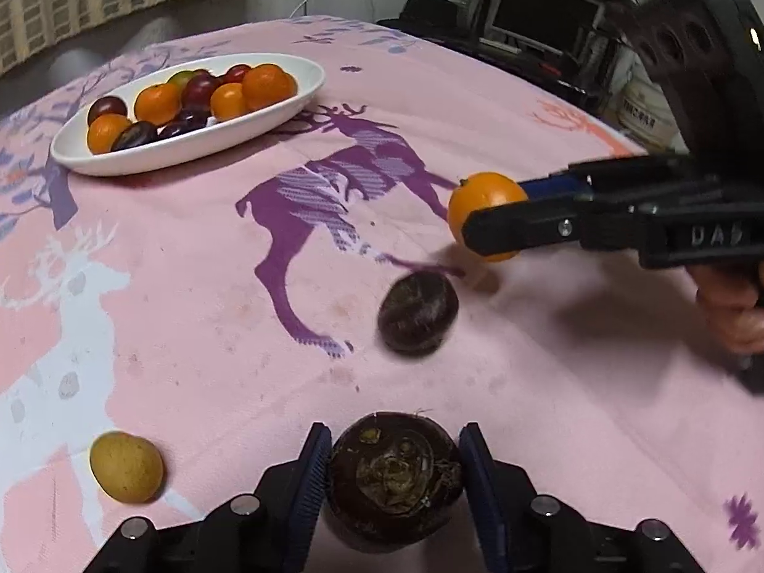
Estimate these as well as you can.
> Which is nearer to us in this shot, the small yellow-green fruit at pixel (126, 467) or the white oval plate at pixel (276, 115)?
The closer one is the small yellow-green fruit.
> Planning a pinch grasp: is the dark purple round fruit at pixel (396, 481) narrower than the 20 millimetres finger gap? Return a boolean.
False
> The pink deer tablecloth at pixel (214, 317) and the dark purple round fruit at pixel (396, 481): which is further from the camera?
Probably the pink deer tablecloth.
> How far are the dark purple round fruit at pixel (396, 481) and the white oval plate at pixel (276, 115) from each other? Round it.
I'd say 0.24 metres.
